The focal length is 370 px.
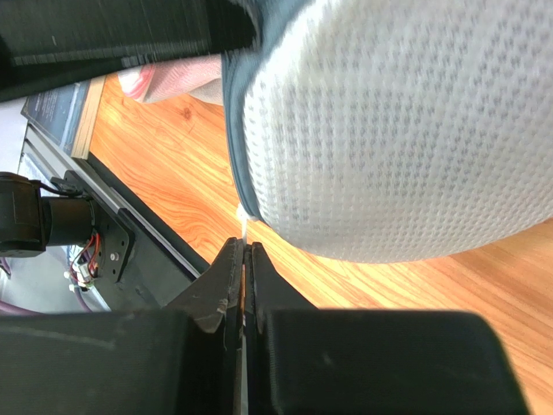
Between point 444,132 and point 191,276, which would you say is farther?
point 191,276

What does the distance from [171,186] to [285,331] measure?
377 mm

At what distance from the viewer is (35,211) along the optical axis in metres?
0.395

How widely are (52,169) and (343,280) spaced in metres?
0.522

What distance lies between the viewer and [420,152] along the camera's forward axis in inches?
4.05

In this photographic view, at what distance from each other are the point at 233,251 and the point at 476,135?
0.266 feet

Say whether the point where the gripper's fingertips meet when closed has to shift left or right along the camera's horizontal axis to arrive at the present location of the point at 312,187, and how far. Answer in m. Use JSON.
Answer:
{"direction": "right", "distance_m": 0.023}

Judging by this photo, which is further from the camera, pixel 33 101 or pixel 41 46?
pixel 33 101

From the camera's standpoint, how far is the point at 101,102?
0.487 meters

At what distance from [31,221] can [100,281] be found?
0.394 ft

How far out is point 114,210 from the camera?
45.4cm

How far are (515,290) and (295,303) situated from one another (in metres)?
0.179

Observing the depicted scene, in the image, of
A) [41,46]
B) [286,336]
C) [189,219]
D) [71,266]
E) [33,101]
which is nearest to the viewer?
[286,336]

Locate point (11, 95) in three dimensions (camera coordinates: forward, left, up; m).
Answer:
(0.089, 0.068, 0.029)

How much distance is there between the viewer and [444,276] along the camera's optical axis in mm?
231

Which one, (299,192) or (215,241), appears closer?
(299,192)

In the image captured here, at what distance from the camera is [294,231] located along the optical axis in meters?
0.125

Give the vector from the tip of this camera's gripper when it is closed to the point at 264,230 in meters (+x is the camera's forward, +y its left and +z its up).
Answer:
(0.166, -0.002, -0.003)

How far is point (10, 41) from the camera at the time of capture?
8.8 centimetres

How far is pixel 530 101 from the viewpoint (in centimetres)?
9.5

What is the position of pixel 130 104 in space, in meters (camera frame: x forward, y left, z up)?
(0.443, 0.180, 0.127)

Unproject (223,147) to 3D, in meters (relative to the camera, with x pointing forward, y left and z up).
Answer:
(0.345, 0.050, 0.056)

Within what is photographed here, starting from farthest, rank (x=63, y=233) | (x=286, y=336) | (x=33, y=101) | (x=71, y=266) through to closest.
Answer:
(x=33, y=101) → (x=71, y=266) → (x=63, y=233) → (x=286, y=336)

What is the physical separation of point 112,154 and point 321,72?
44.4 centimetres

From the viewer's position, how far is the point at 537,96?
94mm

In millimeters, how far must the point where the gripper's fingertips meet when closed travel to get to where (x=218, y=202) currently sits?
205

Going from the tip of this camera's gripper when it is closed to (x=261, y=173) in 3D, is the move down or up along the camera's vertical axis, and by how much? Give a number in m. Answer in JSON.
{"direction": "up", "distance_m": 0.027}
